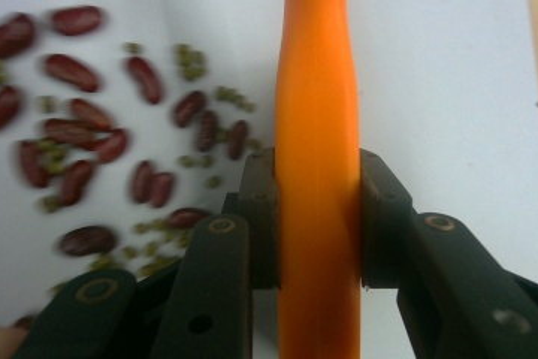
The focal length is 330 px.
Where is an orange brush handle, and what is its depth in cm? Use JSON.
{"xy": [316, 87], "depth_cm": 6.8}
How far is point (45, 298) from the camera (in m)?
0.10
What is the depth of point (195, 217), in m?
0.12
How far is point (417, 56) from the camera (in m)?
0.17
